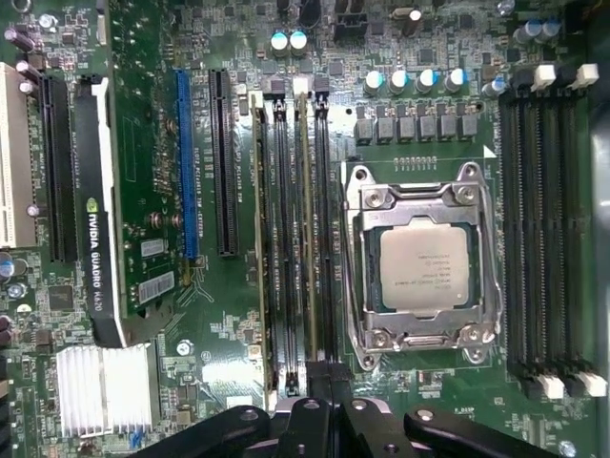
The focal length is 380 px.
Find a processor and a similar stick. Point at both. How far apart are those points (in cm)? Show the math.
Processor: pixel (424, 268), depth ≈ 18.4 cm
Similar stick: pixel (259, 239), depth ≈ 17.1 cm
Offset across the image ≈ 8.0 cm
Depth offset = 18.4 - 17.1 = 1.3 cm
Distance = sqrt(offset across the image^2 + depth offset^2) = sqrt(8.0^2 + 1.3^2) = 8.1 cm
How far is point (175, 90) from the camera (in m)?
0.176
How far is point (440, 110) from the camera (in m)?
0.189
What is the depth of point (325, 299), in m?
0.189
